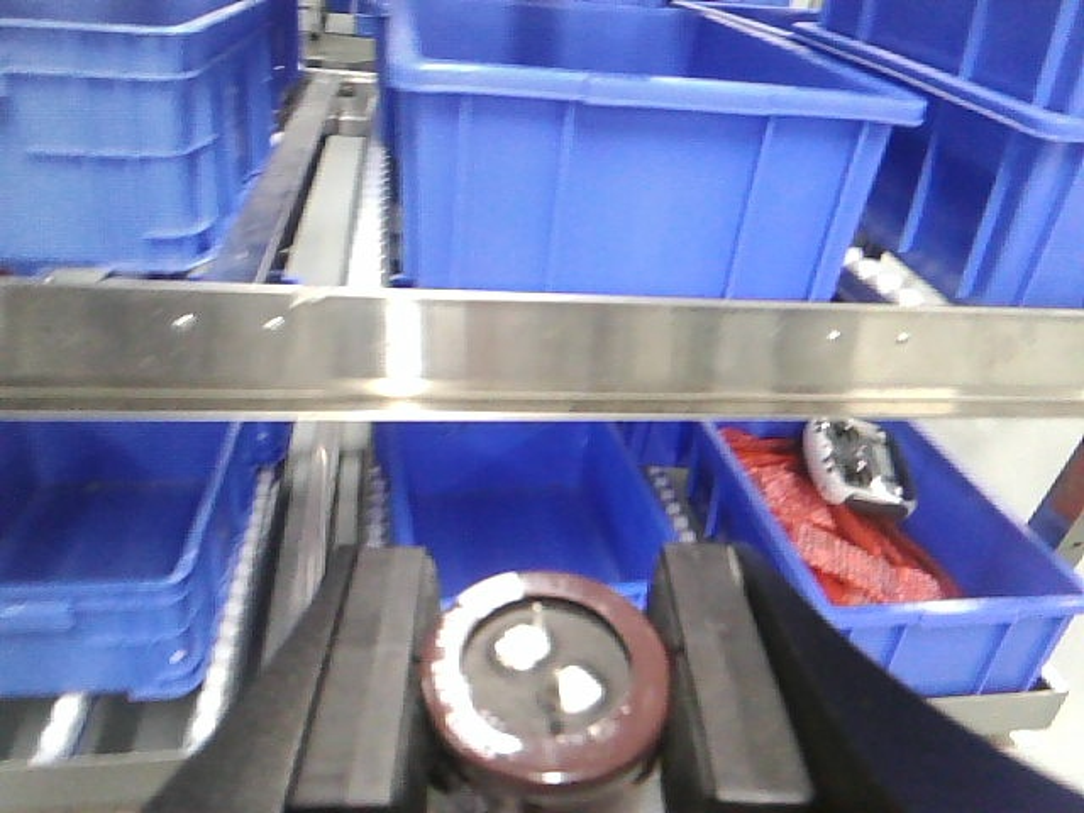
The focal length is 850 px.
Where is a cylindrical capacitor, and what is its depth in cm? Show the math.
Position in the image: (546, 680)
Edge pixels: (424, 688), (669, 688)
Span in the image = 669 - 424 = 245 px
True span ~ 2.5 cm
Depth = focal length * true span / span in the image = 850 * 2.5 / 245 = 8.7 cm
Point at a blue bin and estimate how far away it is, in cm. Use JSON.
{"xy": [510, 492], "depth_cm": 124.4}
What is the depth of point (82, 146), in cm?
55.6
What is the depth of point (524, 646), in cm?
9.1
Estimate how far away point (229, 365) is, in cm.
57.0
